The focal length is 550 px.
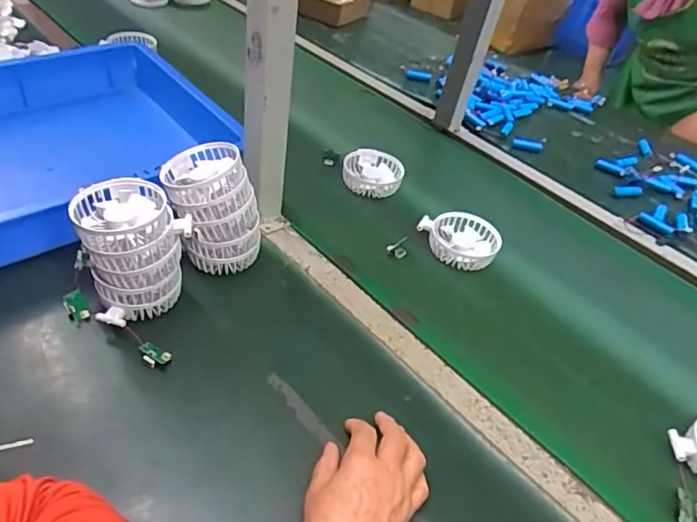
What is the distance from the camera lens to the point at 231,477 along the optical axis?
0.47 metres

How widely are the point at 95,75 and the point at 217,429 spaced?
0.64 meters

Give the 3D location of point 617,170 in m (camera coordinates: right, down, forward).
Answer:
(0.425, -0.144, 0.901)

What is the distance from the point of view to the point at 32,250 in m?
0.59

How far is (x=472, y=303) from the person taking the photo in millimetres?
677

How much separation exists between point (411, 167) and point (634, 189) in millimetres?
348

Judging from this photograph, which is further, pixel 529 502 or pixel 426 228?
pixel 426 228

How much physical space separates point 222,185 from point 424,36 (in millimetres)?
864

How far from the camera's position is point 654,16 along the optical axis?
1.40 meters

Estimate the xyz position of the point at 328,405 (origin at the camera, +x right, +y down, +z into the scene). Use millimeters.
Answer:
(-21, 147, 554)

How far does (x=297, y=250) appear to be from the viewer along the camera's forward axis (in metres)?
0.68

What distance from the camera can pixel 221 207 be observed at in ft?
1.92

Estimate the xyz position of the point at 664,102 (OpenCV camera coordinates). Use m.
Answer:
(0.840, -0.423, 1.522)

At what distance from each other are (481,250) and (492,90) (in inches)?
18.30

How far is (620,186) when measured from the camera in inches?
35.11

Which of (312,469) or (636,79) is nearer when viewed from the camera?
(312,469)

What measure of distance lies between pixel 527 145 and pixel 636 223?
0.740 ft

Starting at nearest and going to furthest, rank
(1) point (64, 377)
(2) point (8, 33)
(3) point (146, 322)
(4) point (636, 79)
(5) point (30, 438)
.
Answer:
(5) point (30, 438), (1) point (64, 377), (3) point (146, 322), (2) point (8, 33), (4) point (636, 79)

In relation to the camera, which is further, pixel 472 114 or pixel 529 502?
pixel 472 114

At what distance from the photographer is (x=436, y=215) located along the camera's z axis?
757mm

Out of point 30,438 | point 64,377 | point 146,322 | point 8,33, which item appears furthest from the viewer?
point 8,33

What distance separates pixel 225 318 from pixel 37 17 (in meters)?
0.86

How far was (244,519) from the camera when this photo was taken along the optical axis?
443 millimetres
